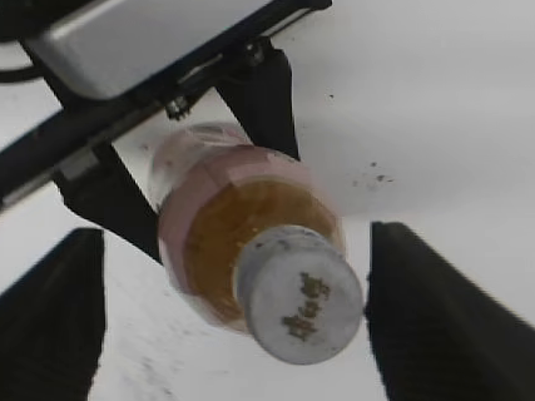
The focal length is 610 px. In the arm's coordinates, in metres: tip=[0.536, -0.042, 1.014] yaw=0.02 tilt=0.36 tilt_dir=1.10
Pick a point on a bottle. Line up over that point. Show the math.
Bottle: pixel (251, 242)
Spot straight below the gripper: (196, 200)
Error right in the picture ≈ 0.011 m
Error up in the picture ≈ -0.005 m
Picture right, in the arm's axes = (cos(yaw), sin(yaw)) = (cos(0.02), sin(0.02)) = (1.000, 0.020)
Picture up, in the arm's axes = (-sin(yaw), cos(yaw)) = (-0.020, 1.000)
Move = error right × picture right + error up × picture up = 0.011 × (1.000, 0.020) + (-0.005) × (-0.020, 1.000) = (0.011, -0.005) m
Target = tip + move = (0.536, -0.042) + (0.011, -0.005) = (0.547, -0.047) m
Length of the move = √(0.011² + (-0.005)²) = 0.012 m
Already lined up (within 0.02 m)? 0.012 < 0.02, so yes
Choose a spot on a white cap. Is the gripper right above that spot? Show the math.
White cap: pixel (298, 291)
Spot straight below the gripper: (196, 200)
Error right in the picture ≈ 0.019 m
Error up in the picture ≈ -0.012 m
Picture right, in the arm's axes = (cos(yaw), sin(yaw)) = (cos(0.02), sin(0.02)) = (1.000, 0.020)
Picture up, in the arm's axes = (-sin(yaw), cos(yaw)) = (-0.020, 1.000)
Move = error right × picture right + error up × picture up = 0.019 × (1.000, 0.020) + (-0.012) × (-0.020, 1.000) = (0.019, -0.012) m
Target = tip + move = (0.536, -0.042) + (0.019, -0.012) = (0.555, -0.054) m
Length of the move = √(0.019² + (-0.012)²) = 0.022 m
Lined up (within 0.02 m)? 0.022 ≥ 0.02, so no
